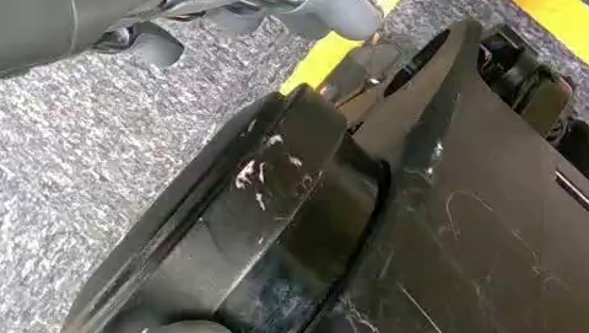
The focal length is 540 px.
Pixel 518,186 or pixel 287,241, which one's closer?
Pixel 287,241.
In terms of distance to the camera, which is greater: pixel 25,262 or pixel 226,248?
Pixel 25,262.
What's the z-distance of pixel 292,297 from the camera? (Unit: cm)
11.6 cm.
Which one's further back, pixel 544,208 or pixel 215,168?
Pixel 544,208.
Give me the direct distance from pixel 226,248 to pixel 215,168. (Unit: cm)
1.9 cm.
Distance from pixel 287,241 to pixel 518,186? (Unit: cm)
8.7 cm.
